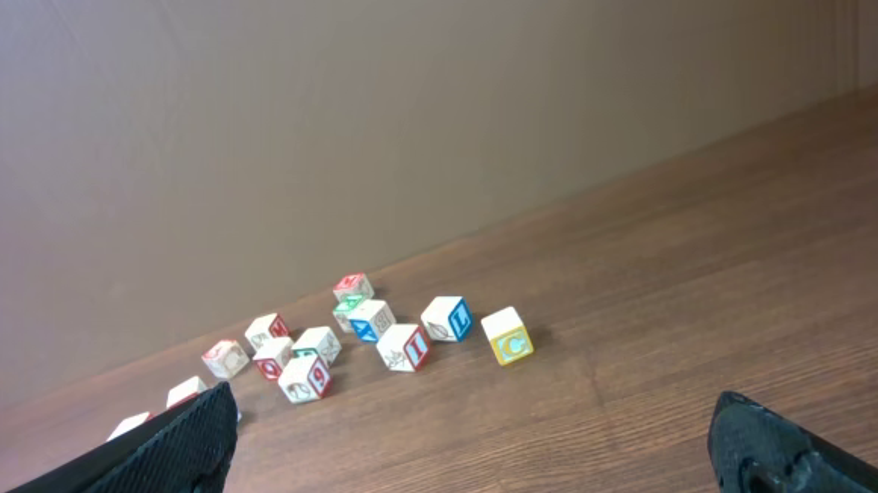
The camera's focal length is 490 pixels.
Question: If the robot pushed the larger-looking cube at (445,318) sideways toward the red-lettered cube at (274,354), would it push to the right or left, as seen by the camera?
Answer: left

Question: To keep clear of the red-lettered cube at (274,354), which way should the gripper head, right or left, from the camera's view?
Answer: right

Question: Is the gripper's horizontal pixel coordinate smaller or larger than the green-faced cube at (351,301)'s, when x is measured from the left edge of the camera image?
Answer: larger

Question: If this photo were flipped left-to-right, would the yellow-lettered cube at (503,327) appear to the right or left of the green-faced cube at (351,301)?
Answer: left

